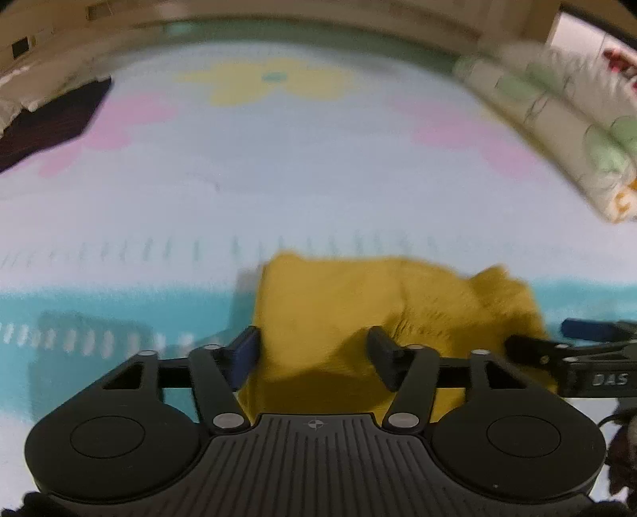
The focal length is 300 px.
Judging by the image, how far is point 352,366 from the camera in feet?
0.452

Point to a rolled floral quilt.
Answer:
(557, 119)

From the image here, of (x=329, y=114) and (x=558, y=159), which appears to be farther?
(x=558, y=159)

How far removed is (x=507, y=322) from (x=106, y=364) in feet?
0.807

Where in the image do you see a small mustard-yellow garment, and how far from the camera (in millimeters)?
(358, 314), 151 millimeters

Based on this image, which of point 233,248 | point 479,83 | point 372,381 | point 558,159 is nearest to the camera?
point 372,381

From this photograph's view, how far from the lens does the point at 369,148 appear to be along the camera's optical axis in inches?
12.60

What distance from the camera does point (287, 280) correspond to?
6.14 inches

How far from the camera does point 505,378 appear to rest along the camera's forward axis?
0.078 m

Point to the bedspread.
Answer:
(319, 179)

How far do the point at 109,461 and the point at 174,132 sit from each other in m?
0.349

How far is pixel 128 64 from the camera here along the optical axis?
48.9 centimetres

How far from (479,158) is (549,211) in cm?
12.7

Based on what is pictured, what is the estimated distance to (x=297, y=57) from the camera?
1.796 ft

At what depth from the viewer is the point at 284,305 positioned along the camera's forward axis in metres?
0.147

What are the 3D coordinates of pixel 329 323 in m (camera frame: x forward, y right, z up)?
(0.146, 0.006, -0.026)

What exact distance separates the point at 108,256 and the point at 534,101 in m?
0.767

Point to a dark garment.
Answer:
(48, 123)

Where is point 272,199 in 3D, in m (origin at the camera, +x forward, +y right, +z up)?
(0.243, -0.036, 0.058)

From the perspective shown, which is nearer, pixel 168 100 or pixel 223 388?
pixel 223 388

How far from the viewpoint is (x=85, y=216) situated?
0.202m
